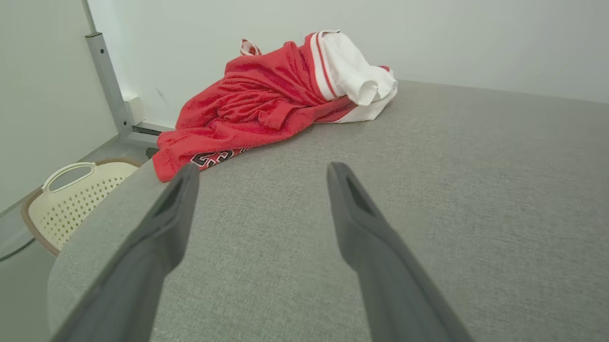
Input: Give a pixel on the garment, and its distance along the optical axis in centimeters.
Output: (271, 101), 36 cm
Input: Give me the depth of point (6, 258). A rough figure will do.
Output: 65 cm
